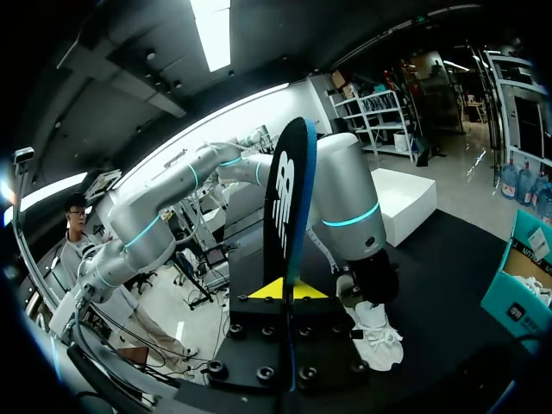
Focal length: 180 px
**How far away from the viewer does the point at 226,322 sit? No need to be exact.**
It's roughly 1.51 m from the lens.

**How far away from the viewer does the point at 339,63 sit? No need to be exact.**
It's roughly 3.44 m from the lens.

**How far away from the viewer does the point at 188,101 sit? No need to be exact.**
It's roughly 3.55 m from the lens.

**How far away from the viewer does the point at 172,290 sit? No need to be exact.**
It's roughly 2.37 m from the lens.

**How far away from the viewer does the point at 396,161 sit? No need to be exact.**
It's roughly 3.12 m from the lens.

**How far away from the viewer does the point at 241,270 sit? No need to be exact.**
It's roughly 0.87 m from the lens.

